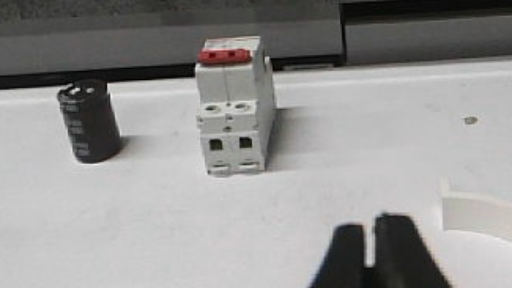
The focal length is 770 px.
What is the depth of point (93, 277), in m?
0.40
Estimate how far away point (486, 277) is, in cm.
37.6
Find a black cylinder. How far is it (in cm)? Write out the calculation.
Location: (85, 106)
Edges: (79, 81), (102, 161)
Span in the image = √((102 − 79)² + (161 − 81)²) = 83 px
Real span ≈ 5.3 cm
Distance from the camera = focal length × real span ÷ span in the image = 770 × 5.3 ÷ 83 = 49.2 cm
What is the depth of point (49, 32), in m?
0.58
